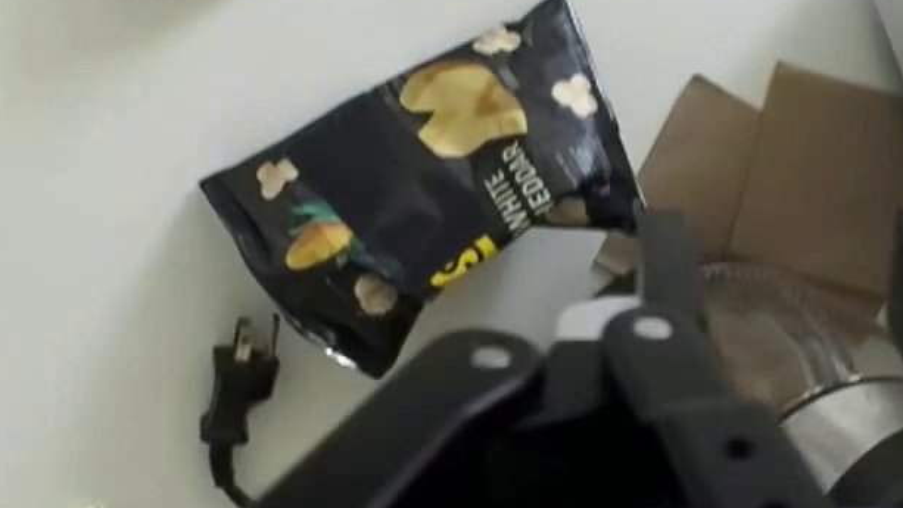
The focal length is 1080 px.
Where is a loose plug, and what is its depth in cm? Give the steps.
Location: (239, 393)
Edge pixels: (221, 491), (253, 321)
Size in pixels = √((253 - 221)² + (491 - 321)²) = 173 px
Actual size ≈ 7.4 cm
Depth = focal length · actual size / size in pixels = 1080 · 7.4 / 173 = 46.2 cm
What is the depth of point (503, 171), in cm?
43.5
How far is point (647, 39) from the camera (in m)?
0.509
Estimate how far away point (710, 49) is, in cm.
52.0
